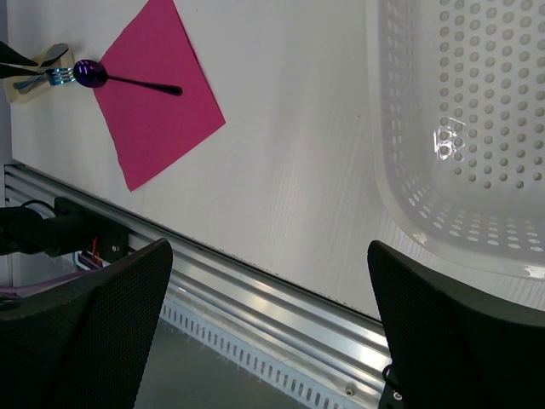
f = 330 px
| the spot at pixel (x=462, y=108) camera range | 0.270 meters |
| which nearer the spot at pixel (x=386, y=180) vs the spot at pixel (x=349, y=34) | the spot at pixel (x=386, y=180) |
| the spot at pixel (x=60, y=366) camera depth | 0.072 meters |
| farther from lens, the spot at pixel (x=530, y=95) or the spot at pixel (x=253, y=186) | the spot at pixel (x=253, y=186) |
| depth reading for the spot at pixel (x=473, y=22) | 0.258 meters |
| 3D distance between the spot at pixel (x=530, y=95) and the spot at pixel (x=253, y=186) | 0.265 meters |
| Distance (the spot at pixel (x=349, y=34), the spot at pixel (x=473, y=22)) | 0.101 meters |
